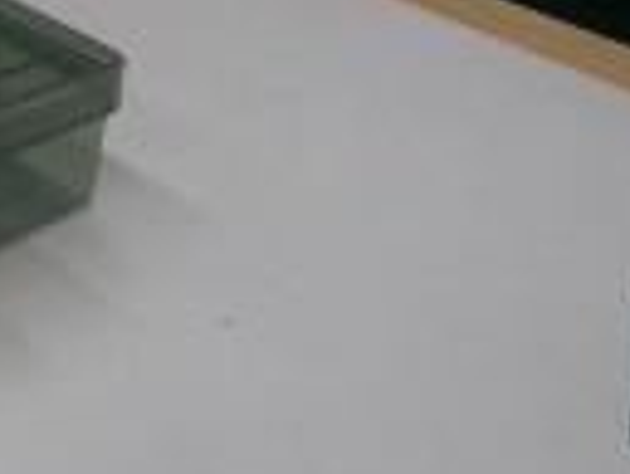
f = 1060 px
Query: Check the photo: how much farther is point (21, 12) than point (95, 403), in inches? A rough figure will do.
Result: 2 inches
Query: Point (471, 109) is how far from the camera, in inches? A rough figure will do.
Result: 16 inches
Query: Can you tell how far point (505, 168) is from the camera, in inches? A rough figure will do.
Result: 15 inches
Query: Which one is more distant from the lens: point (378, 56) or point (183, 300)?
Result: point (378, 56)
